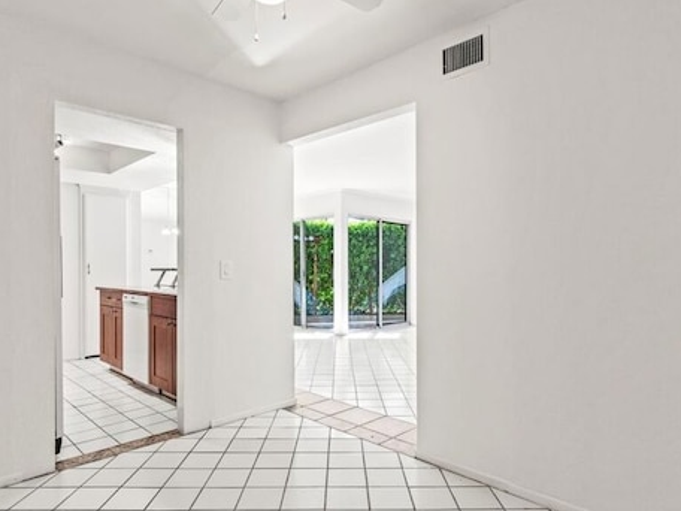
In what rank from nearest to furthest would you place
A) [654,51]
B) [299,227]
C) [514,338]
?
1. [654,51]
2. [514,338]
3. [299,227]

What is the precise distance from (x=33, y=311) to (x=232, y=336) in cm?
123

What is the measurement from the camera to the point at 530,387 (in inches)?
83.0

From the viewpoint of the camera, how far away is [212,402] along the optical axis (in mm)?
3073

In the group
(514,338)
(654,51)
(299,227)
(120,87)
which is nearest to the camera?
(654,51)

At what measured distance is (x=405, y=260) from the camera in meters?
8.92

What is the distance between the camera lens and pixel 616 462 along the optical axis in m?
1.83

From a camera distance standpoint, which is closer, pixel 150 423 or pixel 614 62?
pixel 614 62

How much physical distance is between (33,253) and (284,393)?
2.01 metres

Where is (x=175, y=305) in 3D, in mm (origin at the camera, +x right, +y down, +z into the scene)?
(-1305, 400, 3447)

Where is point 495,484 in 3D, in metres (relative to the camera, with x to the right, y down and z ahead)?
(0.80, 1.19, 2.21)

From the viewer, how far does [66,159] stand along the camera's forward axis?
511cm

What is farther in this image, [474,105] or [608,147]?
[474,105]

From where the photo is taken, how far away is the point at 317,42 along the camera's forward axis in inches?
102

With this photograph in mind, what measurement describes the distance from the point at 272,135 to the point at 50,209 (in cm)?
166

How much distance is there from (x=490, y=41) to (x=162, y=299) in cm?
302

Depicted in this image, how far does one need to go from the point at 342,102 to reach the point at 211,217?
123 centimetres

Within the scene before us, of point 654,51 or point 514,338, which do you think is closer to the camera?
point 654,51

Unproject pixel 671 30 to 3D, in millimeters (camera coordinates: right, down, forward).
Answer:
(1309, -887, 1735)

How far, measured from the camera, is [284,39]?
2.55 m

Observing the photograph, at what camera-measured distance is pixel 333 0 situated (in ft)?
7.17

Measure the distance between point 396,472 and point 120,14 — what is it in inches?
113

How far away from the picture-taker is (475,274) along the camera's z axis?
233 cm
